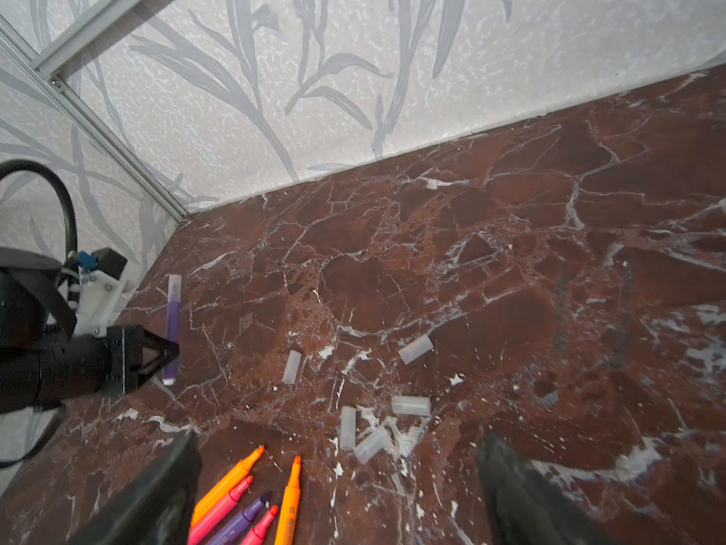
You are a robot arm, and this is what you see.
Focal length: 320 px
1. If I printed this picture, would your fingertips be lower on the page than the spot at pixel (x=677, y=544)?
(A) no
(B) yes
A
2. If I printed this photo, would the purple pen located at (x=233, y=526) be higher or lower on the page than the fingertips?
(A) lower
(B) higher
A
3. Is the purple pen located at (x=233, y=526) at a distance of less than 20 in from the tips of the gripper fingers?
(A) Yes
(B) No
A
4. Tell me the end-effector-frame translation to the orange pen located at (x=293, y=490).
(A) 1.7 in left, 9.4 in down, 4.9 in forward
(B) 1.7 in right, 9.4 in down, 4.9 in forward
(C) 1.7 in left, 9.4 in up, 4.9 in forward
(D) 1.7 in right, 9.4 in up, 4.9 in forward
A
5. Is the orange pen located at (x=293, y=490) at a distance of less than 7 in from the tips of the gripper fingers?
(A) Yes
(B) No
B
